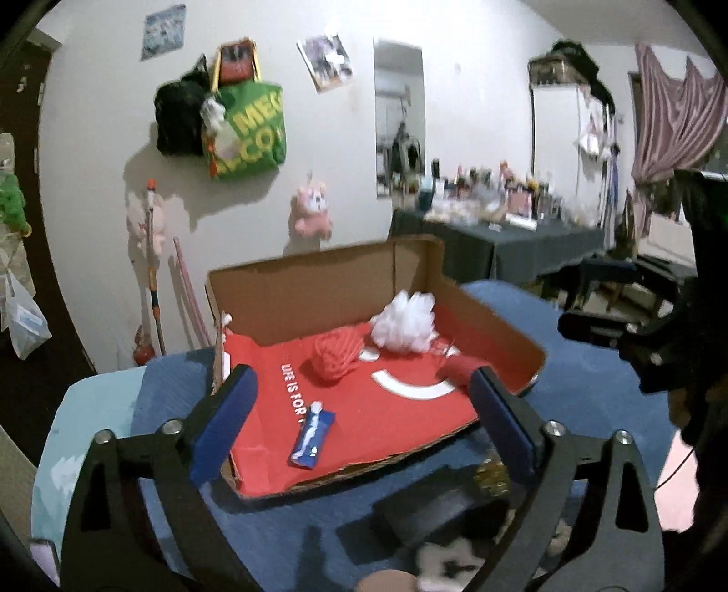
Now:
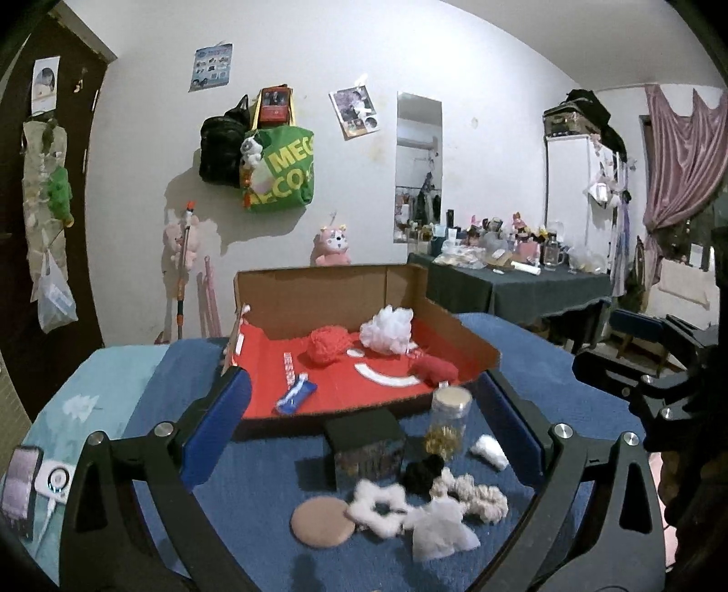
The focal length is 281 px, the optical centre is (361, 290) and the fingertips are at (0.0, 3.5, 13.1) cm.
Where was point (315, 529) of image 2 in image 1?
out of view
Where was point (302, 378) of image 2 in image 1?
[315, 411]
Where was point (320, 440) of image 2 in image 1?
[358, 496]
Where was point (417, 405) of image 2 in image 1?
[463, 431]
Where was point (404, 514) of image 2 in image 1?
[474, 570]
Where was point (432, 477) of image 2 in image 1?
[498, 524]
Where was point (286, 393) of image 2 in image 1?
[301, 437]
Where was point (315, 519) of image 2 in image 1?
out of view
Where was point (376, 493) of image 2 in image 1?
[441, 555]
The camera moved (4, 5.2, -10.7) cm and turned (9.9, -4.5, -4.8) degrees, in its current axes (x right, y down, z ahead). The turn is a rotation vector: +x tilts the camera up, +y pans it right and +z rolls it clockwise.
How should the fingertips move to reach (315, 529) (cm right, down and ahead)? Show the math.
Match in image 1: out of view, so can't triangulate
Estimated depth ~ 16.3 cm
Right of the camera ~ -3.6 cm
Down from the camera ~ 19.2 cm
Offset = (right, down, depth) - fingertips = (-3.6, 19.2, 16.3) - (0.0, 3.5, 13.1) = (-3.6, 15.7, 3.2) cm
Between the fingers? no
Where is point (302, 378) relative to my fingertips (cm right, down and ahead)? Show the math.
Match in image 1: (315, 411)
Lens distortion: small
Corrected for the turn = (315, 411) rotated by (-9.9, 4.5, 4.8) degrees = (321, 468)
Parallax in y = 468 - 378 = 90 px
Pixels from centre = 468 - 290 = 178 px
Depth = (focal length * move down - pixels from centre * move ahead) / parallax = (281 * 5.2 - 178 * (-10.7)) / 90 = (1461.2 - (-1904.6)) / 90 = 3365.8 / 90 = 37.4 cm
Right of the camera ~ -8.2 cm
Down from the camera ~ 12.2 cm
Offset = (right, down, depth) - fingertips = (-8.2, 12.2, 37.4) - (0.0, 3.5, 13.1) = (-8.2, 8.7, 24.3) cm
Between the fingers? no
